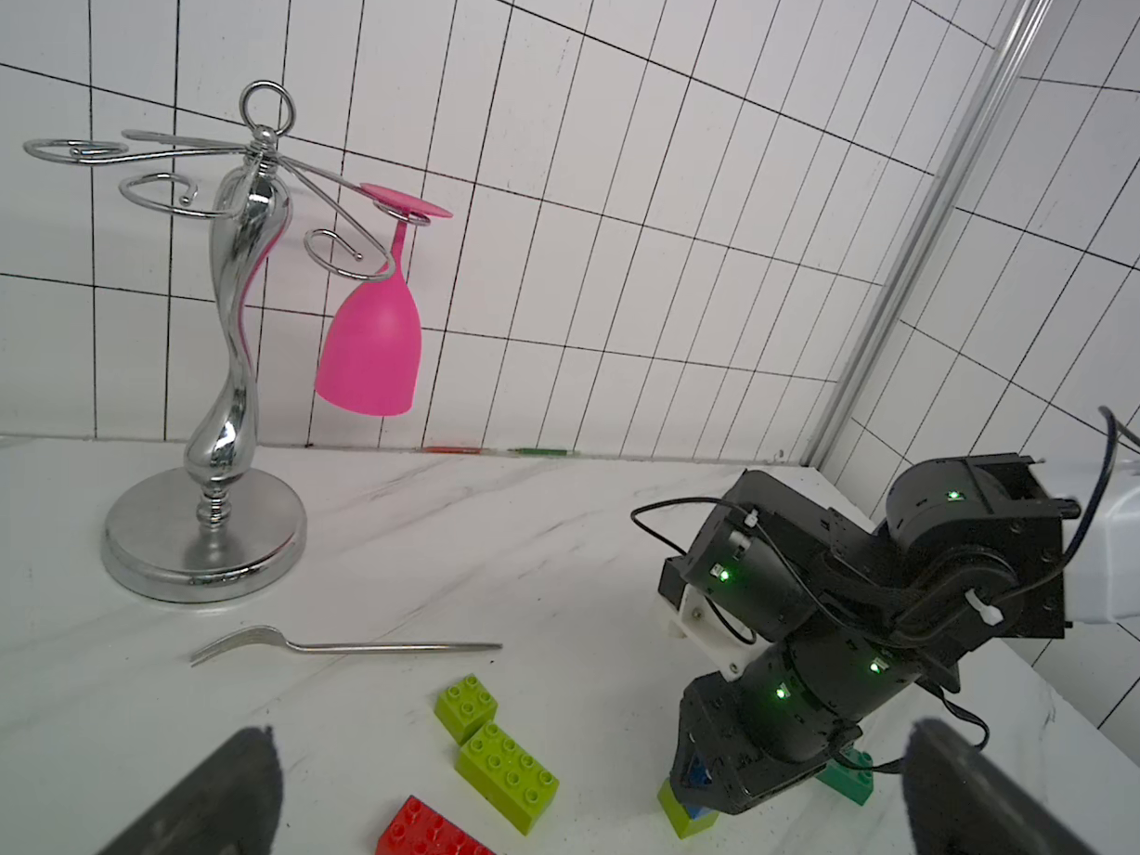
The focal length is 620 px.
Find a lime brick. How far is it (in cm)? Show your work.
Location: (498, 768)
Edges: (469, 739), (544, 810)
Span in the image = sqrt((544 - 469)^2 + (810 - 739)^2) = 103 px
Actual span ≈ 6.4 cm
Depth = focal length * actual span / span in the image = 620 * 6.4 / 103 = 38.5 cm
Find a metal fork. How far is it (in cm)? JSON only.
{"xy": [257, 636], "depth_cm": 45.2}
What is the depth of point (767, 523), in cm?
32.6
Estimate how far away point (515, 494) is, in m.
0.697
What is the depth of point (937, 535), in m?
0.283
